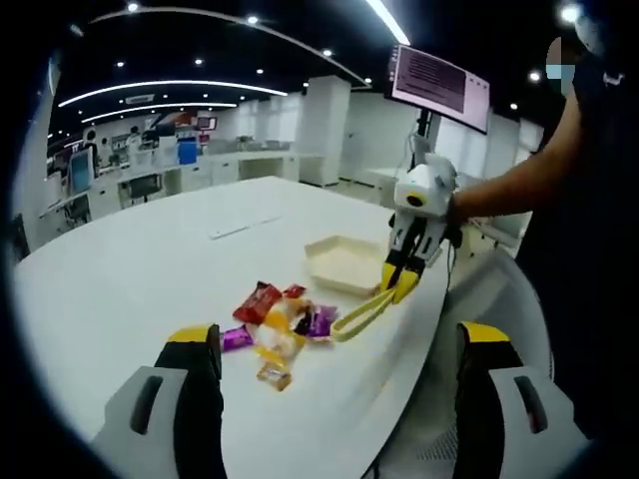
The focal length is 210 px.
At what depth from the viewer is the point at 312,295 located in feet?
1.275

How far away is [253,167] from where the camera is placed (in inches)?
128.26

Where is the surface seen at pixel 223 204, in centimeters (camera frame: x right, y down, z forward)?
(-47.3, -13.6, 78.9)

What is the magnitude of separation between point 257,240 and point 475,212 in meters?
0.520

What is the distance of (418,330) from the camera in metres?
0.330

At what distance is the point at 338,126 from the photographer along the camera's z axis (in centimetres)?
421.9

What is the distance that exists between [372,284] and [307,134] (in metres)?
4.626

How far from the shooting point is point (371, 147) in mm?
4654

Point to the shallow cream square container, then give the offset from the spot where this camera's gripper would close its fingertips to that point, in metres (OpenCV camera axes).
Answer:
[339,261], offset (0.013, 0.010, 0.380)

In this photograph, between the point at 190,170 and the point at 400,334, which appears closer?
the point at 400,334

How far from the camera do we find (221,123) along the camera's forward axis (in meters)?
5.673

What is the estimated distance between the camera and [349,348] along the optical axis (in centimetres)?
28.9

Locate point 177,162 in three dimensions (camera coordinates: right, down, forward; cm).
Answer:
(-182.6, -85.6, 180.9)

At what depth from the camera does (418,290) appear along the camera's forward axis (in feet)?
1.434

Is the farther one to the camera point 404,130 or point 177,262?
point 404,130

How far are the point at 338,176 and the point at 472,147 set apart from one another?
10.563 ft

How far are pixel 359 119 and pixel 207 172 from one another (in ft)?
12.843
